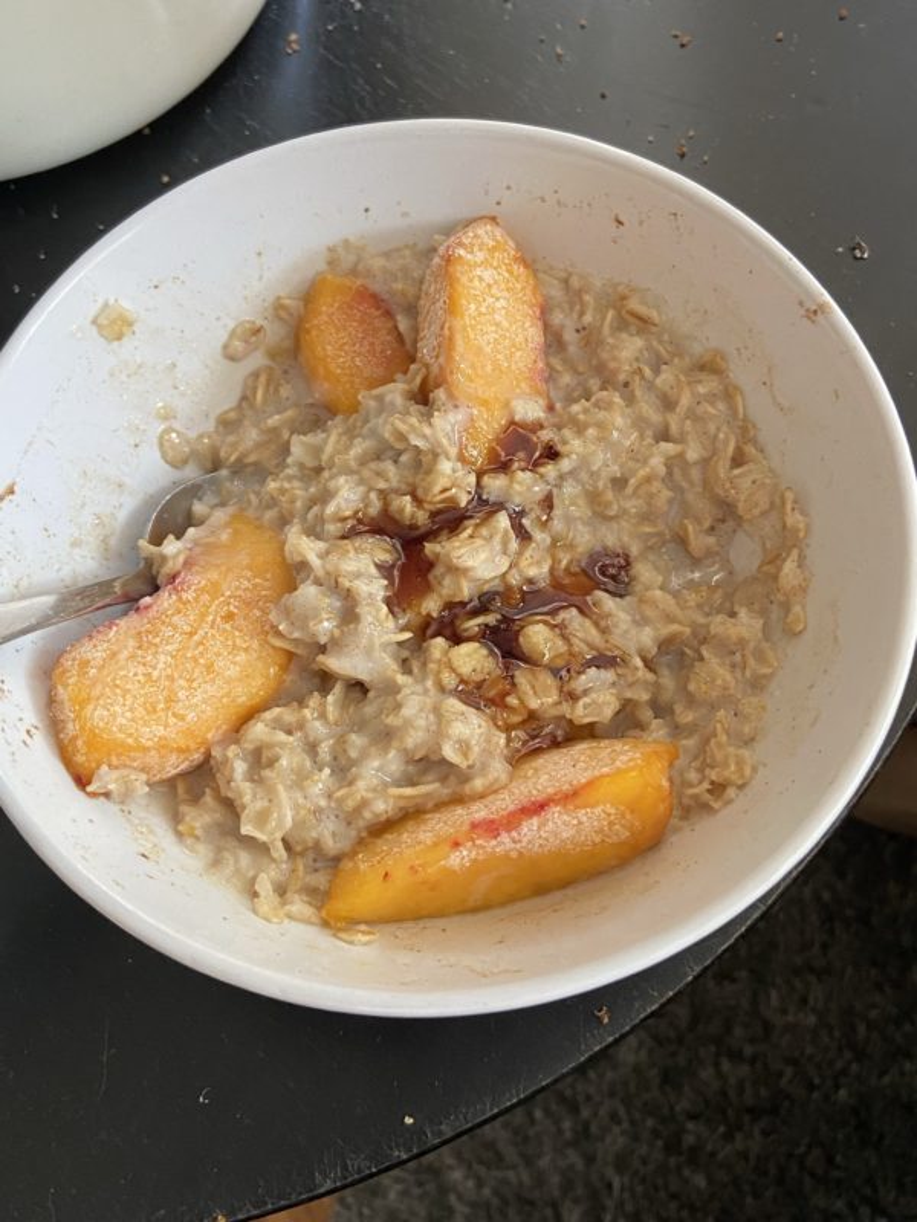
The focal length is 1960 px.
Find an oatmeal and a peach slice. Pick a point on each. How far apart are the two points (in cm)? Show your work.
Oatmeal: pixel (495, 578), depth ~ 36.0 cm
Peach slice: pixel (512, 836), depth ~ 34.1 cm
Gap across the image ~ 4.5 cm
Depth gap = 36.0 - 34.1 = 1.9 cm
Distance = sqrt(gap across the image**2 + depth gap**2) = sqrt(4.5**2 + 1.9**2) = 4.9 cm
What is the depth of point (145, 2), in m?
0.371
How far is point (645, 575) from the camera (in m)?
0.369
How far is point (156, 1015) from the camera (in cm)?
37.4
